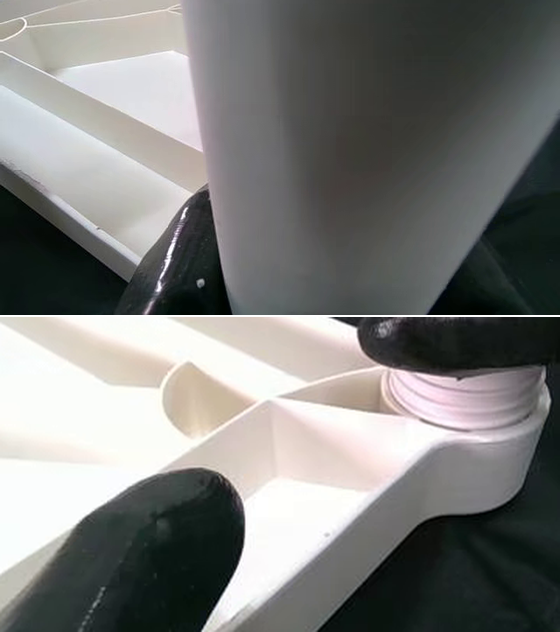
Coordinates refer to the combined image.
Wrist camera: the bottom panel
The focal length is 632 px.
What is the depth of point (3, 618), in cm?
6.1
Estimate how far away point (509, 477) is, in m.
0.186
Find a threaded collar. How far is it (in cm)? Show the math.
Location: (463, 395)
Opposite edges: (384, 399), (540, 399)
Size in pixels = 540 - 384 = 156 px
Real size ≈ 4.5 cm
Depth = focal length * real size / size in pixels = 632 * 4.5 / 156 = 18.2 cm
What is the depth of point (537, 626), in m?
0.163
